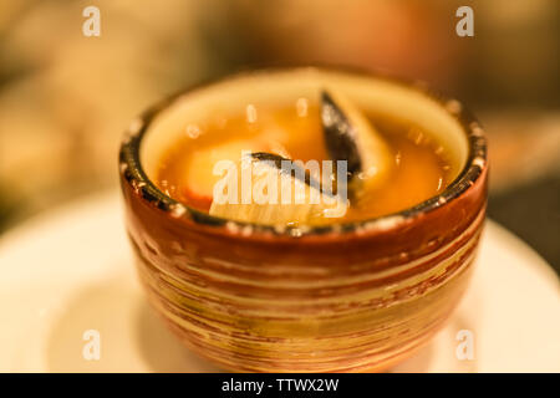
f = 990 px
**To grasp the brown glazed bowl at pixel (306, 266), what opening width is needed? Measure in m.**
approx. 0.089 metres

